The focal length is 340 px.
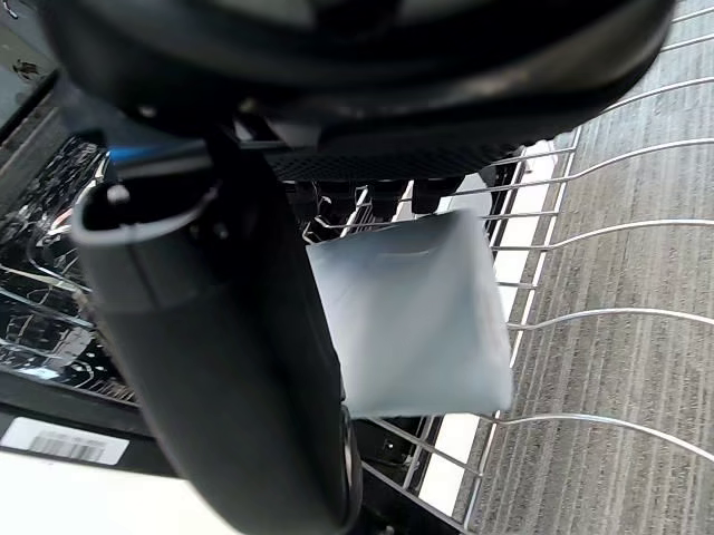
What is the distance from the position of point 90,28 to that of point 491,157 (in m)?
0.073

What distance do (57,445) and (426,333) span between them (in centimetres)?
21.5

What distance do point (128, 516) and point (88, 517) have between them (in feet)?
0.074

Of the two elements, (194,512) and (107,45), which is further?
(194,512)

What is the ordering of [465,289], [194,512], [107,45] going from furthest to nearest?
[194,512] → [465,289] → [107,45]

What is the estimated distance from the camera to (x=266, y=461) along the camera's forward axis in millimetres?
62

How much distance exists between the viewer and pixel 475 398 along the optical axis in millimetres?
112

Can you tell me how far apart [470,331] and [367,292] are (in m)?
0.036

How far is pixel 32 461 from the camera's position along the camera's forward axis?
0.176 m

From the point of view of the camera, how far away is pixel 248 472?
62 millimetres

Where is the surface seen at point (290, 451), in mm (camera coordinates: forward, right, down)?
(64, -13, 34)

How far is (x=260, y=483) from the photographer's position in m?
0.063

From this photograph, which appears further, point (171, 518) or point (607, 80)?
point (171, 518)

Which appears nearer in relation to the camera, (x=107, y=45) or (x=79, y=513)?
(x=107, y=45)

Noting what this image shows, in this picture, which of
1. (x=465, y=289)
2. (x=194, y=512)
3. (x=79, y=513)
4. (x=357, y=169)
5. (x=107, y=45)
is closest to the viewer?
(x=107, y=45)

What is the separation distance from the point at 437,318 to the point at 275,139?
0.077m

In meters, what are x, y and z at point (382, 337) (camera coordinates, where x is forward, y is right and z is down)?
(0.115, 0.007, 0.022)

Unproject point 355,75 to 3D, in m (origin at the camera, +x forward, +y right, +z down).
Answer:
(0.047, -0.001, -0.028)

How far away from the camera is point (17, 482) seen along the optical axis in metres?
0.170

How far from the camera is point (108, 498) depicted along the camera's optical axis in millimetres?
201

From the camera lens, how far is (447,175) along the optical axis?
87 millimetres

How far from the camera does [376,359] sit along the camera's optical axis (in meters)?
0.115

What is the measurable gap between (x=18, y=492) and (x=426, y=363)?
0.225 metres
